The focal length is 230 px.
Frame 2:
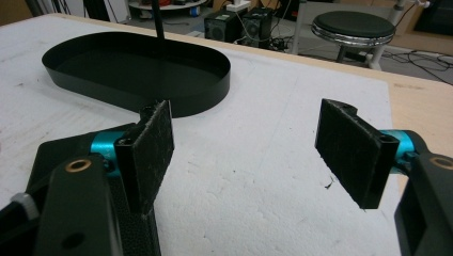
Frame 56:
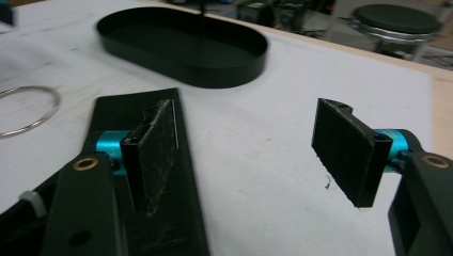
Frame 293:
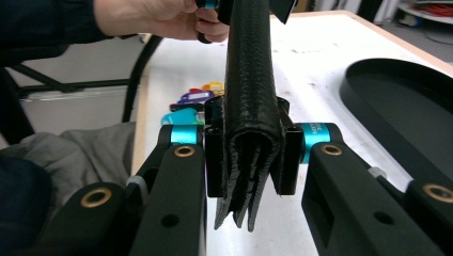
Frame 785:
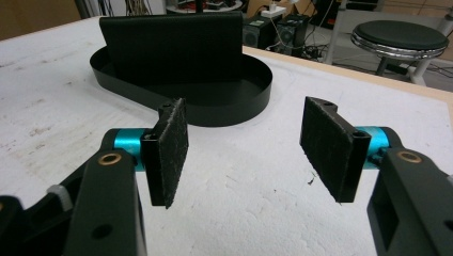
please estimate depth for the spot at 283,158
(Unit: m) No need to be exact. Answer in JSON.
{"result_m": 0.24}
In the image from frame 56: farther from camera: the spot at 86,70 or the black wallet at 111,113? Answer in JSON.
{"result": "spot at 86,70"}
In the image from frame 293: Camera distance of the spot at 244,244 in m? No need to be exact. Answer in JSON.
{"result_m": 0.19}
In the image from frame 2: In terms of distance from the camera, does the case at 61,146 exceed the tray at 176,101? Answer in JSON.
{"result": false}
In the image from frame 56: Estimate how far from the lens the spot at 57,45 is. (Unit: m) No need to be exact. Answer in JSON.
{"result_m": 0.38}
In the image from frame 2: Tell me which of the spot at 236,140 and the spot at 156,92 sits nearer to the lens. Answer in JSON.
{"result": "spot at 236,140"}
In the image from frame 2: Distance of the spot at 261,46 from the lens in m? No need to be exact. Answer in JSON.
{"result_m": 1.76}
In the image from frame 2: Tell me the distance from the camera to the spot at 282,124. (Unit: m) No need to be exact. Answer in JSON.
{"result_m": 0.27}
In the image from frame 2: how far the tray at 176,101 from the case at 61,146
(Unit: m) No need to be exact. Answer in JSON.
{"result_m": 0.12}
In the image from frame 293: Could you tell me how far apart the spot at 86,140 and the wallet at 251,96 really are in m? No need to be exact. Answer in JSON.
{"result_m": 0.41}
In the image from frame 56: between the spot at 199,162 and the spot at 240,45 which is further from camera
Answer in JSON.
{"result": "spot at 240,45"}
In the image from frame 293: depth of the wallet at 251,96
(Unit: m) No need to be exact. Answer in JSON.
{"result_m": 0.09}
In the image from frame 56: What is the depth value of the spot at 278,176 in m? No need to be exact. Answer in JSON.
{"result_m": 0.20}
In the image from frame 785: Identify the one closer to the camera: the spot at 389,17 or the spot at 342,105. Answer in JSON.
{"result": "spot at 342,105"}
